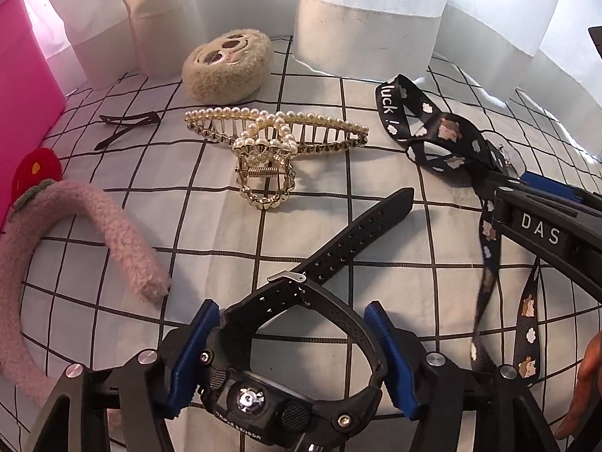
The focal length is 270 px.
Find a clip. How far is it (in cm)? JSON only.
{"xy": [266, 149], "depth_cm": 12.2}
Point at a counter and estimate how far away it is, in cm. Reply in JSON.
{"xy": [380, 250], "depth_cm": 13.5}
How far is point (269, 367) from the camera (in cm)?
11.4
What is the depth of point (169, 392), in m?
0.06
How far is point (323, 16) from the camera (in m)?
0.14
